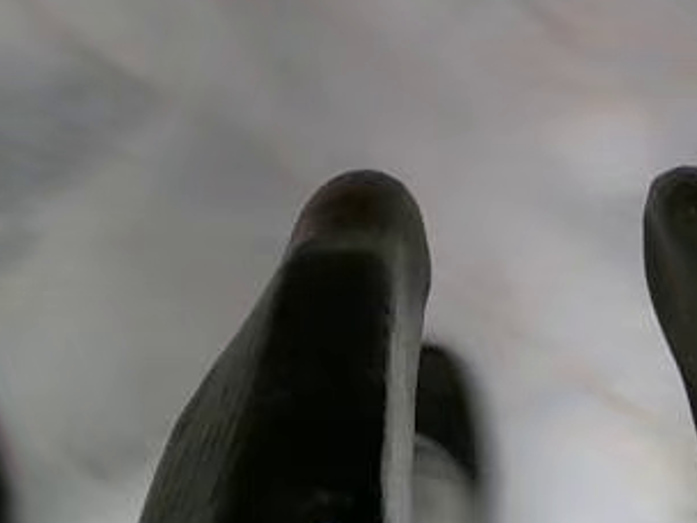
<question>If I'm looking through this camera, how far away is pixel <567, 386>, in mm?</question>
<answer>I'd estimate 603 millimeters.</answer>
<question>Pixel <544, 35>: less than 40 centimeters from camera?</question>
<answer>Nope</answer>
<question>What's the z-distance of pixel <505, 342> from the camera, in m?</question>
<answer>0.611 meters from the camera.</answer>
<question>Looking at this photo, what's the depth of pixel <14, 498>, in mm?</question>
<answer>It's about 665 millimeters away.</answer>
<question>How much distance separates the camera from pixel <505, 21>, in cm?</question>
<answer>It's about 63.3 centimeters away.</answer>
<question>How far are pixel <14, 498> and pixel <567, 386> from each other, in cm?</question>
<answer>37.5 centimeters or so.</answer>
